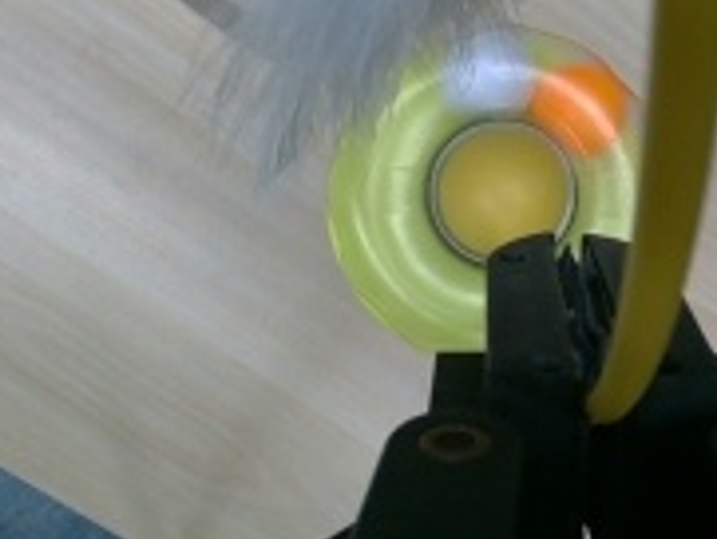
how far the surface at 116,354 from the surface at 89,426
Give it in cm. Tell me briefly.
Somewhere around 3.8 cm.
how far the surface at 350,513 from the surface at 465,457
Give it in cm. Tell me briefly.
Somewhere around 37.6 cm.
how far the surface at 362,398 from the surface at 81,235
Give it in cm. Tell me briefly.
Somewhere around 14.7 cm.
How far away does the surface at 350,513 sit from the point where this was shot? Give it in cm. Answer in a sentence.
The camera is 43.3 cm from the surface at 350,513.
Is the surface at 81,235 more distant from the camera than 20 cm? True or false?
True
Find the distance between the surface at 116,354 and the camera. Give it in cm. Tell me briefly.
About 42.1 cm from the camera.
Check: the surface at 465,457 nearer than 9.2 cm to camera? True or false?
True
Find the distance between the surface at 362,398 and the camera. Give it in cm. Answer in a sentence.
That's 41.8 cm.
